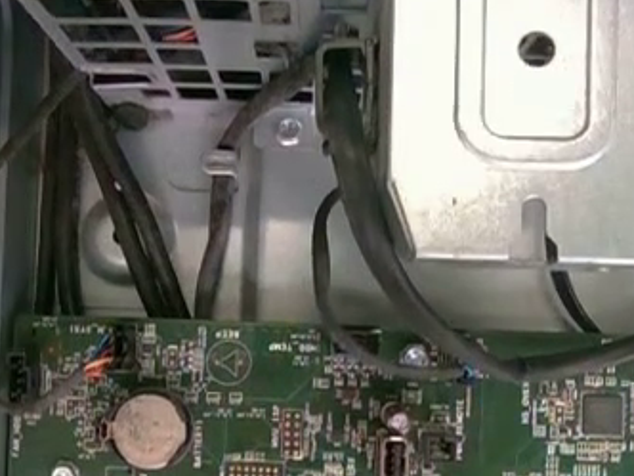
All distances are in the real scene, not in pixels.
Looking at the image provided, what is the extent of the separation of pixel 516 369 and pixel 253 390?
6.9cm

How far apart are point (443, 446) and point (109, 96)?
13.4 centimetres

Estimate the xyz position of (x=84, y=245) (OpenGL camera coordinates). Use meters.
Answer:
(-0.068, -0.002, -0.223)

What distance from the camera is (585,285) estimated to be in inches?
8.64

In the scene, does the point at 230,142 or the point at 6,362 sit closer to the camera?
the point at 6,362

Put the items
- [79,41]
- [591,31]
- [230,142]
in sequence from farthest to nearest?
[230,142]
[79,41]
[591,31]

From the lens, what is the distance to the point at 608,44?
0.131 meters

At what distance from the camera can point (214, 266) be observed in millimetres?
220

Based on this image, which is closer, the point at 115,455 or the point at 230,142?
the point at 115,455

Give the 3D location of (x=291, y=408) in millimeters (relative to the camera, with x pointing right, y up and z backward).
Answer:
(-7, -46, -203)

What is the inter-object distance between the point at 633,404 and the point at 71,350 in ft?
0.505

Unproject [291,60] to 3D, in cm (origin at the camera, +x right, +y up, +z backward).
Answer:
(-0.6, 4.2, -18.7)

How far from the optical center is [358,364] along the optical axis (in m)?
0.204

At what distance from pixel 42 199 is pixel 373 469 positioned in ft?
0.403

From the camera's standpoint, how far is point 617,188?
12.8 centimetres

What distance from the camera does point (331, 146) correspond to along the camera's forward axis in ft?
0.471

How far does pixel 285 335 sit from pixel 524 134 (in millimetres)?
98

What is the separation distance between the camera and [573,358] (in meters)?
0.196

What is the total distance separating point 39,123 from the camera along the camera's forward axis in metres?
0.194

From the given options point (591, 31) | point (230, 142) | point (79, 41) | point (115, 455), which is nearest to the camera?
point (591, 31)

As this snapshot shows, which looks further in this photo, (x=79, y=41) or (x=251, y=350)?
(x=251, y=350)

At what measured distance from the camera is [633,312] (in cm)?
21.9

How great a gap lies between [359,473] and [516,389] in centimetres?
4.8
